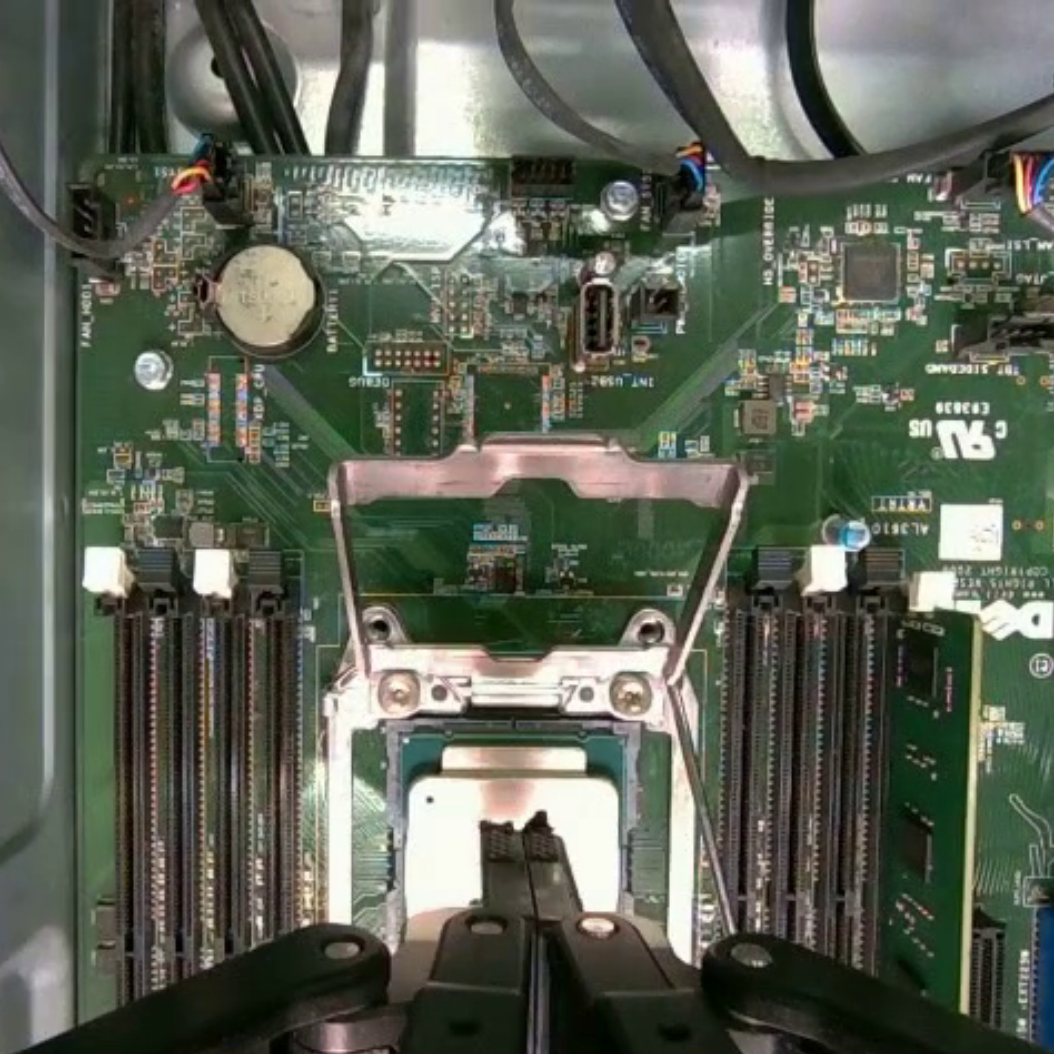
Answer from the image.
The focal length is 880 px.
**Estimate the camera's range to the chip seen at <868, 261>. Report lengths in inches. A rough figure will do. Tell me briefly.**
7 inches, roughly.

